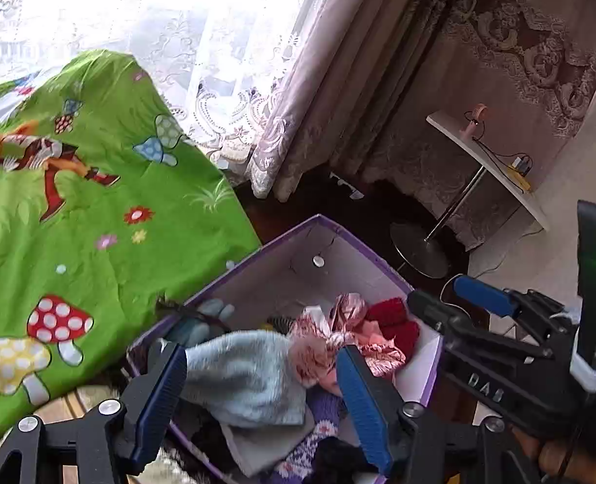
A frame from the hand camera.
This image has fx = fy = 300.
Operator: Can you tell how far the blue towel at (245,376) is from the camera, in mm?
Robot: roughly 227 mm
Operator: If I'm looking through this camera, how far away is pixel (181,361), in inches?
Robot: roughly 3.8 in
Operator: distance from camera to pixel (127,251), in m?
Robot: roughly 0.255 m
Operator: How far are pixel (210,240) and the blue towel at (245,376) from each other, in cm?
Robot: roughly 14.5 cm
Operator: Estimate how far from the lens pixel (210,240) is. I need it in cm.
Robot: roughly 30.3 cm
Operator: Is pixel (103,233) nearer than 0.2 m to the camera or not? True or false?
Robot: false
